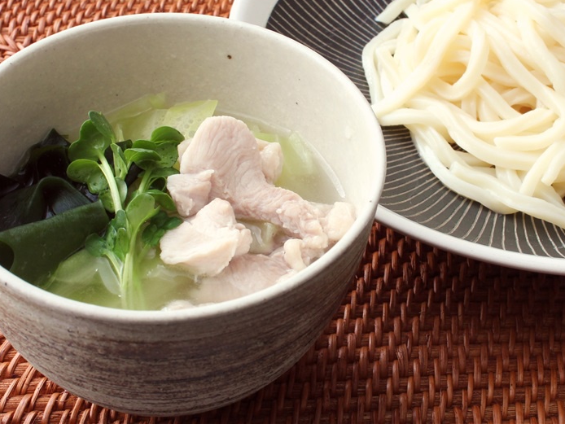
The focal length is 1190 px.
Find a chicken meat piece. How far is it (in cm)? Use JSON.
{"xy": [250, 180], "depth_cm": 38.9}
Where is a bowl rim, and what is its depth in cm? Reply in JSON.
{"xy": [150, 315], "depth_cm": 31.3}
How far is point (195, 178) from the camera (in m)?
0.376
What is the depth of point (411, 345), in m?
0.432
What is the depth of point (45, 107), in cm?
39.3
